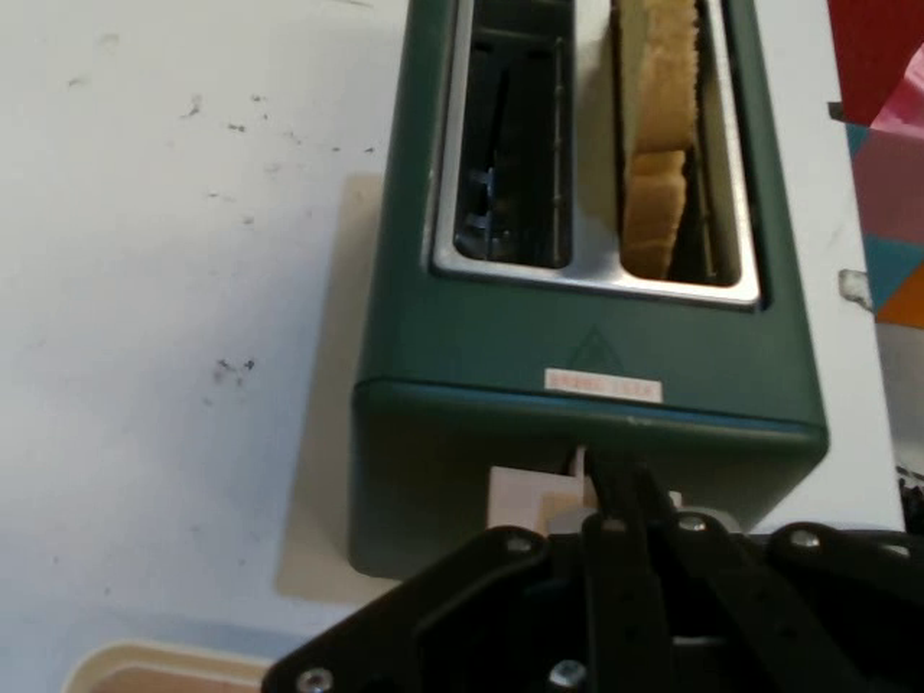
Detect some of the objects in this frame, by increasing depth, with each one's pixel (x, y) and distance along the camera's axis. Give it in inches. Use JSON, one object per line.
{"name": "bread slice", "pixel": [659, 38], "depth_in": 8.8}
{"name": "green toaster", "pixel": [507, 327], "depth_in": 9.0}
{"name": "bread slice", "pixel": [656, 184], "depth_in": 9.4}

